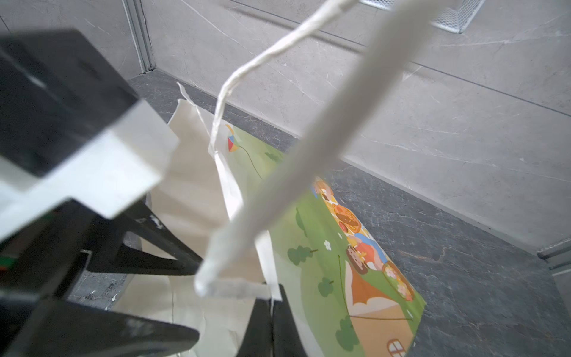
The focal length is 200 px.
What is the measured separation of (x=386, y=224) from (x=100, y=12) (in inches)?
34.39

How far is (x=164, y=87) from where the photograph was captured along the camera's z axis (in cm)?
60.5

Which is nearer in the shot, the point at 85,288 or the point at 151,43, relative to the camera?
the point at 85,288

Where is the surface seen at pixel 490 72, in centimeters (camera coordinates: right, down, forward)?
(35.9, -16.4, 32.9)

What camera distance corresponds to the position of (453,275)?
358 mm

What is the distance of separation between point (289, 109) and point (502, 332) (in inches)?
22.08

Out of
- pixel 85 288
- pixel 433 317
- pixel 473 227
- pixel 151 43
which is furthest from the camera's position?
pixel 151 43

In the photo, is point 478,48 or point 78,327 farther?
point 478,48

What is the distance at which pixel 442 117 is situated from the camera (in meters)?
0.393

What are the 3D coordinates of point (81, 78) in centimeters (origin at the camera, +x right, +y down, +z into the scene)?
(-5.3, -2.6, 5.6)

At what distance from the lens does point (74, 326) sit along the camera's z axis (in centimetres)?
8.1

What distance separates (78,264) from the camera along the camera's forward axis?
129mm

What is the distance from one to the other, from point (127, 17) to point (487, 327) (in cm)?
105.4

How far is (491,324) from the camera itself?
1.035 ft

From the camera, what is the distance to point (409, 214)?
17.00 inches

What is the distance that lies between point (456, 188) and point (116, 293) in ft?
2.180

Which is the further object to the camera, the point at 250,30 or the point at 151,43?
the point at 151,43

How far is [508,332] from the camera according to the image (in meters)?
0.311

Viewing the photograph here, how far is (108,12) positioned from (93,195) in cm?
76.9

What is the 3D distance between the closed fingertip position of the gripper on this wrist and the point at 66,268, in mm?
99

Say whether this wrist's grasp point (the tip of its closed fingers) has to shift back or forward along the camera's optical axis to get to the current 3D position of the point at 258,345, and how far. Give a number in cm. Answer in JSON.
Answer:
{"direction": "back", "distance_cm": 3.5}

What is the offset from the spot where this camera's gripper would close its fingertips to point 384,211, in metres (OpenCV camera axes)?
(0.239, 0.015, 0.331)

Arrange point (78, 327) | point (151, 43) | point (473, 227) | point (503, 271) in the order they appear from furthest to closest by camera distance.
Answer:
1. point (151, 43)
2. point (473, 227)
3. point (503, 271)
4. point (78, 327)

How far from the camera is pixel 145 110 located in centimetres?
7.4

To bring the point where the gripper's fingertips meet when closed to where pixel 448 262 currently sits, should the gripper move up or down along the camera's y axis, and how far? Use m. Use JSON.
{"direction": "down", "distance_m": 0.097}

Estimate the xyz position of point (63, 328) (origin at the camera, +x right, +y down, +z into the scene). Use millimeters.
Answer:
(-82, 55, 78)

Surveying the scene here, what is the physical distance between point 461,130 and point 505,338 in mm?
328
